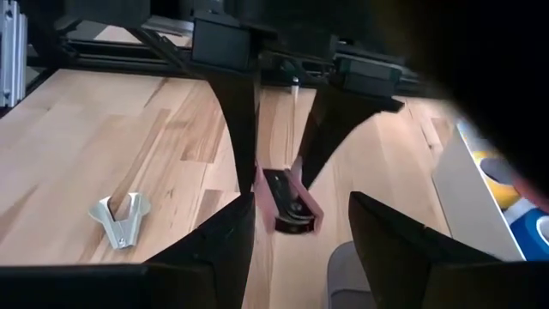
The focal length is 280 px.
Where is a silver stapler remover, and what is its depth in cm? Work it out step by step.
Pixel: (123, 228)
Edge pixels: (105, 231), (147, 201)
Size in pixels = sqrt((147 - 105)^2 + (231 - 201)^2) = 52 px
Physical size ≈ 5.0 cm
Distance from the camera = focal length * physical size / size in pixels = 280 * 5.0 / 52 = 26.9 cm
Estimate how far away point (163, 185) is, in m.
0.33
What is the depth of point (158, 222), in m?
0.29
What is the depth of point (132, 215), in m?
0.28
